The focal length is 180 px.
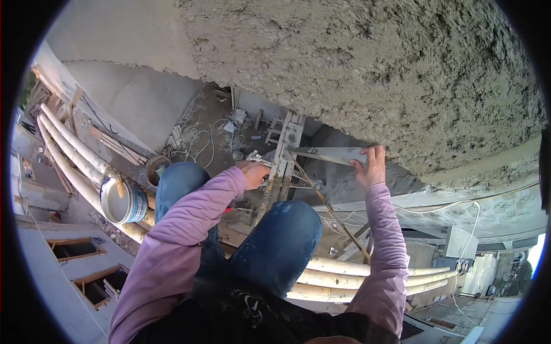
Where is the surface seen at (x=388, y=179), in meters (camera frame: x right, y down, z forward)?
(0.686, 0.057, 0.997)

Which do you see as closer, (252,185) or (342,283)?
(252,185)

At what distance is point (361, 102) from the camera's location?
0.335 meters

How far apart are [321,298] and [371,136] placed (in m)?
0.773

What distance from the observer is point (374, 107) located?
0.335 meters

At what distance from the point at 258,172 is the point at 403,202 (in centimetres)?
85.9

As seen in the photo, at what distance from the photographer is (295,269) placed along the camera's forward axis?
15.94 inches

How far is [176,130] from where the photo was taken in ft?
11.027

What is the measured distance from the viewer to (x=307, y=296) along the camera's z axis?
687 mm

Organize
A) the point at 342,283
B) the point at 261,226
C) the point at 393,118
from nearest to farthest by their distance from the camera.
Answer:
the point at 393,118 → the point at 261,226 → the point at 342,283

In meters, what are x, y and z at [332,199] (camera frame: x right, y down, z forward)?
(0.511, 0.290, 1.730)

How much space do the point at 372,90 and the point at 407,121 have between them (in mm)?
119

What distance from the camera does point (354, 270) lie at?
2.633ft

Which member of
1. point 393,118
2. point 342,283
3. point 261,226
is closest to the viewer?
point 393,118

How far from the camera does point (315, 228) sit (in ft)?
1.407

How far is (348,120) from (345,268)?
77.0 cm

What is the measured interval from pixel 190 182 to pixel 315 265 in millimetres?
712

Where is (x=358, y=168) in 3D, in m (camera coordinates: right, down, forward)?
(0.217, -0.005, 0.473)

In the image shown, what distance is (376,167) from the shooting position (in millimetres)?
426

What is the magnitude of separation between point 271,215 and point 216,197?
0.513 ft

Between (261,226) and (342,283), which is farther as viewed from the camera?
(342,283)

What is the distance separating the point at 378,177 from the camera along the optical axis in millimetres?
431
